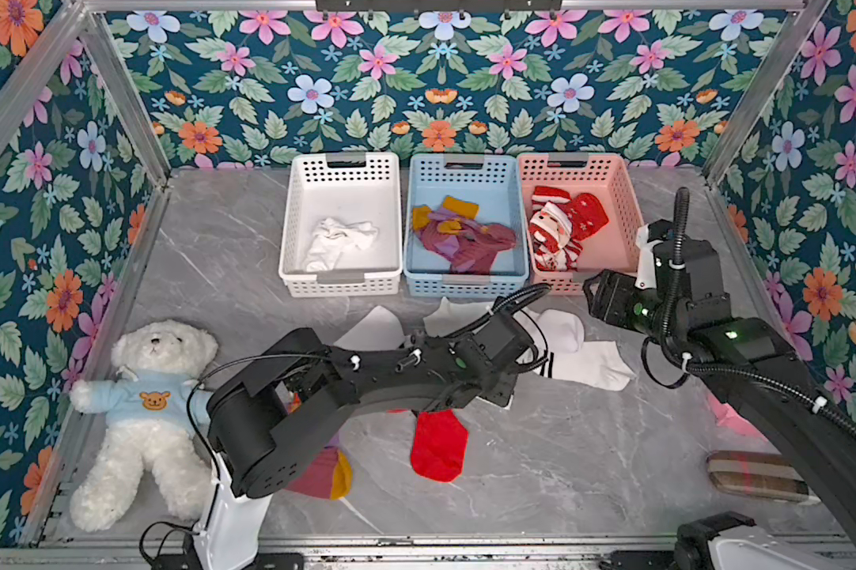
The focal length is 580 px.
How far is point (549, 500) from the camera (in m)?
0.822
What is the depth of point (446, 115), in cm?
116.6
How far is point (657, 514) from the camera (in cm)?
81.2
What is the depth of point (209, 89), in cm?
109.8
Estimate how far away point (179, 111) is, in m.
1.139
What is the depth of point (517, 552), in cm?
78.4
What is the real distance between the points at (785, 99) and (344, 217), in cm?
83.9
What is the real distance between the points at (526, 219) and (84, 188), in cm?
78.0
